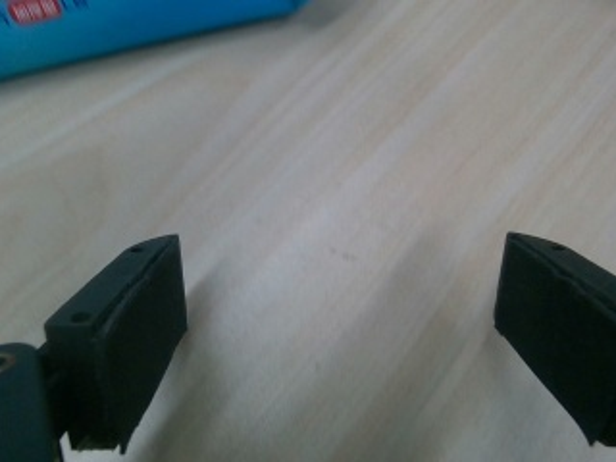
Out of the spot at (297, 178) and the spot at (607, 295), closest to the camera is the spot at (607, 295).
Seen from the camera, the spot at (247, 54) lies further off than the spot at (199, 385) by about 46 mm.
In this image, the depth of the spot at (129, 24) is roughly 133 mm.
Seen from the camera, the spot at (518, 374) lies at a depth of 109 mm.
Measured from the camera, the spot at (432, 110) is 144 mm away.
